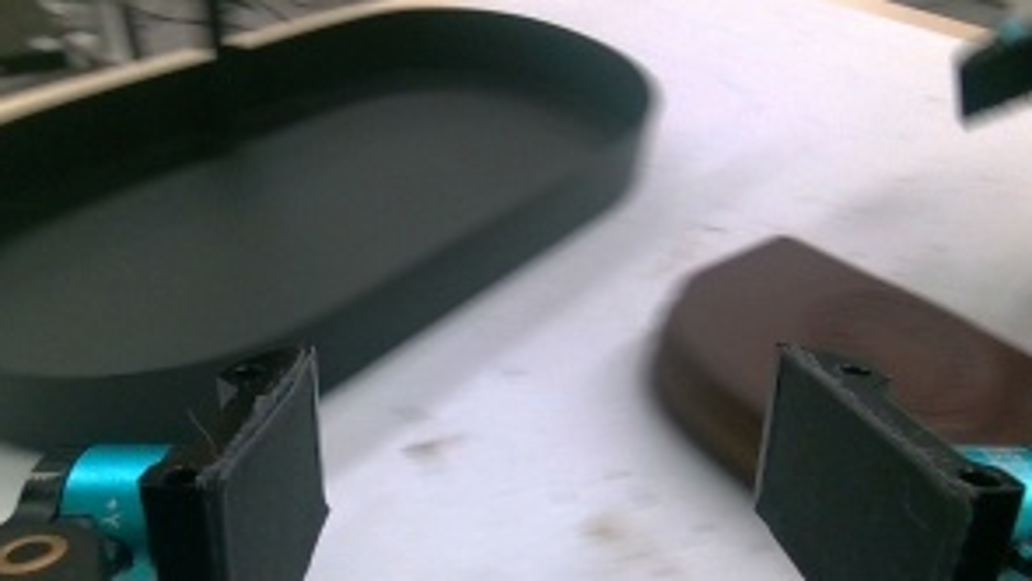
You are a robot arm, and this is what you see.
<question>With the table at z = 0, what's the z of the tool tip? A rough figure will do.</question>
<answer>The tips are 70 mm up.</answer>
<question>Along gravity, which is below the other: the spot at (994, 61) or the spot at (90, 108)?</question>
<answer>It's the spot at (90, 108).</answer>
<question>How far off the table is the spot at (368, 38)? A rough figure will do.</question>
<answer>It's 23 mm up.</answer>
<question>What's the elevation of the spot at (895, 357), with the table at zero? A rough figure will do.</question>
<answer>Its height is 24 mm.</answer>
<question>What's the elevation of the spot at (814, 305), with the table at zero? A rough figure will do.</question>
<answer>It's 25 mm up.</answer>
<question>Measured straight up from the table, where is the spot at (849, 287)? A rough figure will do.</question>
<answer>Its height is 25 mm.</answer>
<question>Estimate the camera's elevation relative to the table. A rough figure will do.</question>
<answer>The camera is at 154 mm.</answer>
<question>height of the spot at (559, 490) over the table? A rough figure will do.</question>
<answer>It's 0 mm up.</answer>
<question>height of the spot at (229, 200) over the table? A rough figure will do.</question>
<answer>It's 0 mm up.</answer>
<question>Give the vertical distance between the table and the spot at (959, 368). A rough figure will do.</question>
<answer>It's 24 mm up.</answer>
